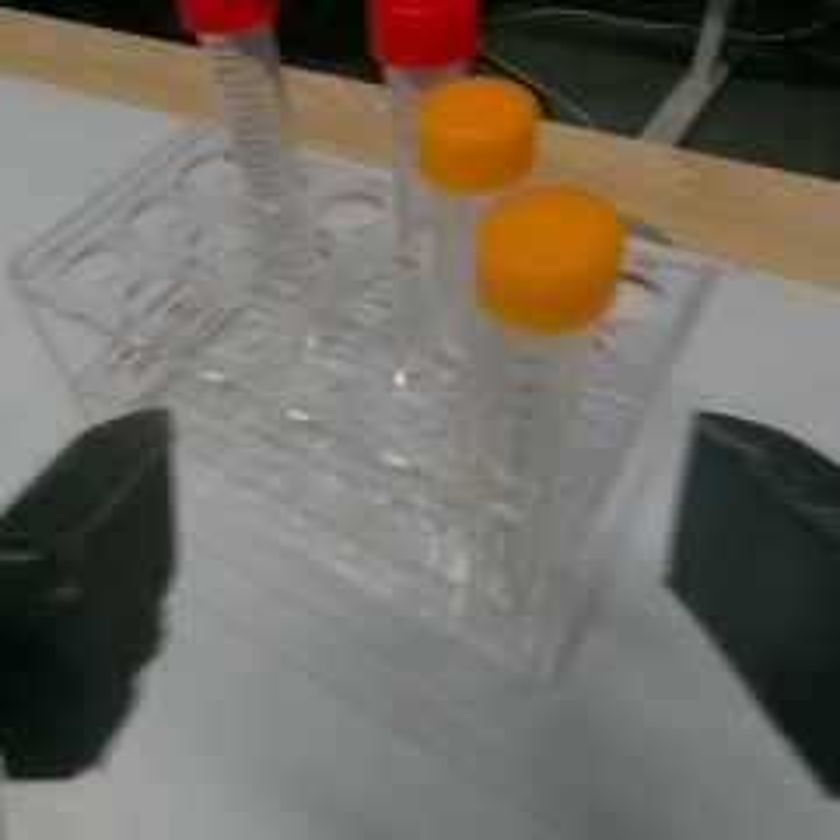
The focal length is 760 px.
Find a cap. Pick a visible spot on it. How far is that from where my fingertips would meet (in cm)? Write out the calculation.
Where the fingertips would meet: pixel (409, 463), depth ≈ 11.2 cm
Cap: pixel (547, 229), depth ≈ 11.0 cm
Forward = object depth − fingertip depth = 11.0 − 11.2 = -0.2 cm
Right of the fingertips ≈ 2.0 cm
Down from the fingertips ≈ -3.4 cm
Straight-line distance = √(forward² + right² + down²) = √((-0.2)² + 2.0² + (-3.4)²) = 3.9 cm
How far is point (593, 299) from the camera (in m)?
0.110
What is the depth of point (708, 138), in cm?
138.5
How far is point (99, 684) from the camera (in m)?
0.073
